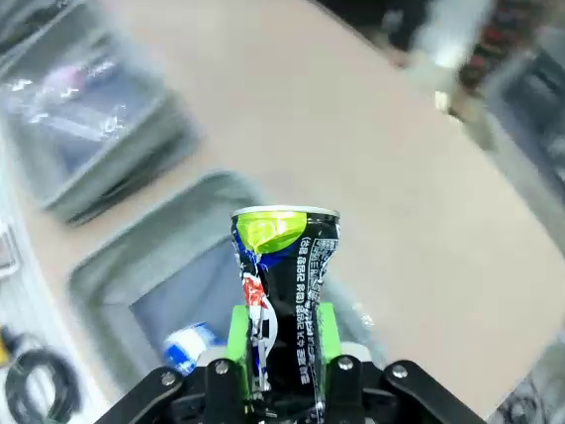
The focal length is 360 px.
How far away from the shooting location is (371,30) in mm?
747

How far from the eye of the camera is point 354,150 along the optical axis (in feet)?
1.484

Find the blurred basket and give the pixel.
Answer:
(94,282)

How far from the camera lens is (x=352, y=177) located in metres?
0.438

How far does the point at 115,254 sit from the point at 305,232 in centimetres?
27.2

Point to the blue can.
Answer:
(190, 346)

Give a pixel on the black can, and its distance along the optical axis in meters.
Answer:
(282, 297), 0.133 meters

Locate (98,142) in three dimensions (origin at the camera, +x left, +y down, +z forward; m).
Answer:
(0.259, -0.100, 0.452)

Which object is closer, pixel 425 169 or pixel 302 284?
pixel 302 284

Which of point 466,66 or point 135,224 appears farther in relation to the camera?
point 466,66

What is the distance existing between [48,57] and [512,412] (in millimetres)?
1718

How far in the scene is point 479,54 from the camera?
3.630 ft

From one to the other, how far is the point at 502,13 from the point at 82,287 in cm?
134.7

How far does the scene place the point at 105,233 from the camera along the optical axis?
414 mm

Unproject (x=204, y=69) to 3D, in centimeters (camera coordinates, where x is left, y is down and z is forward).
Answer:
(11.7, -21.6, 50.3)

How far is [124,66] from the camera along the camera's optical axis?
0.501m

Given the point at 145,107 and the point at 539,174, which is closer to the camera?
the point at 145,107

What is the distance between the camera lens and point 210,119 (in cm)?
47.0

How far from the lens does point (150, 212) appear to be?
12.93 inches
